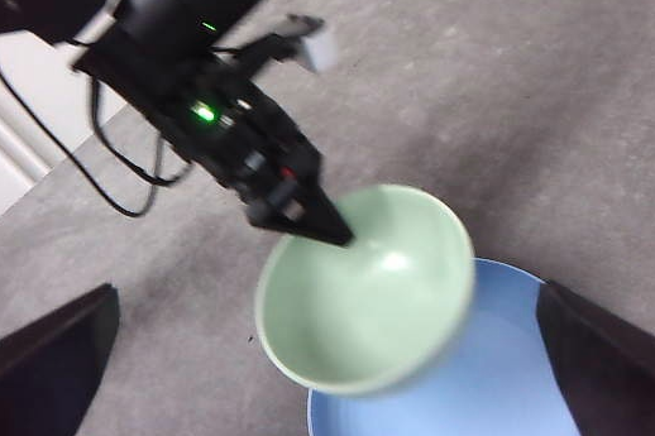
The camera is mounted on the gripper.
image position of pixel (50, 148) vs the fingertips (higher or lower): higher
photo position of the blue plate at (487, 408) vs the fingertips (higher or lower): lower
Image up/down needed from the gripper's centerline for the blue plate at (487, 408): down
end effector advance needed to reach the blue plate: 19 cm
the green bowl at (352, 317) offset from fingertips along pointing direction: 22 cm
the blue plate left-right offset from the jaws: right: 11 cm
